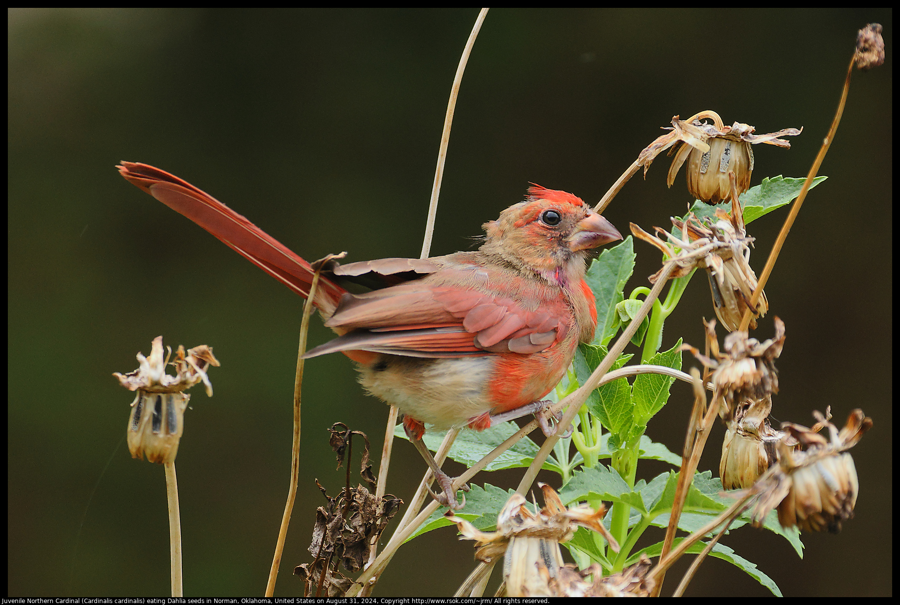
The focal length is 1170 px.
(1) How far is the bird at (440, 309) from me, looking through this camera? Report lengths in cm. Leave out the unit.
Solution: 42.2
